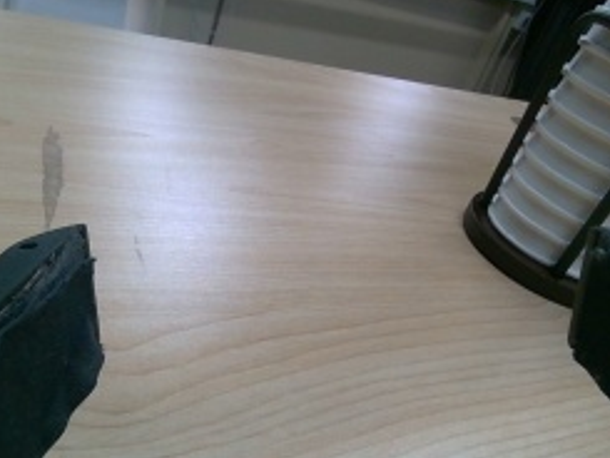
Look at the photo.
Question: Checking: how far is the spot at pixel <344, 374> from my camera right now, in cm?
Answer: 19.8 centimeters

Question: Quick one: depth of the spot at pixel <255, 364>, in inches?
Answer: 7.5 inches

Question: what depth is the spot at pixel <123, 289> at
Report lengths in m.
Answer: 0.200 meters

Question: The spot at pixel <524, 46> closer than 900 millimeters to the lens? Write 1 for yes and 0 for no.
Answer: 0

